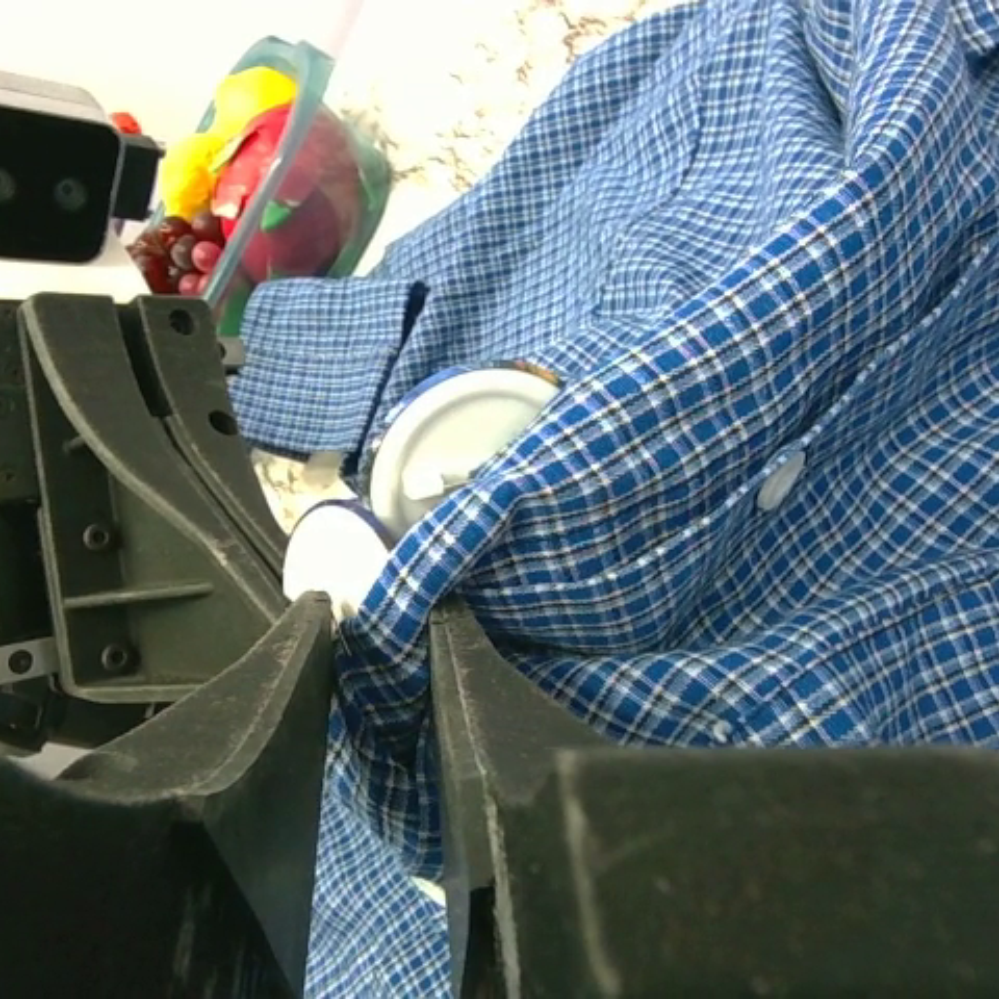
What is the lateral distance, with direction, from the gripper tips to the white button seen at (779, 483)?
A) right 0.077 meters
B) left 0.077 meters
A
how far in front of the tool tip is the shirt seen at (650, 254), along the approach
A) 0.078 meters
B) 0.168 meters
B
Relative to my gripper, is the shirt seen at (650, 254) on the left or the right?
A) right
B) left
A
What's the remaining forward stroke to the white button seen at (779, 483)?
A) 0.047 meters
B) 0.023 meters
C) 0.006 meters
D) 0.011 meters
B
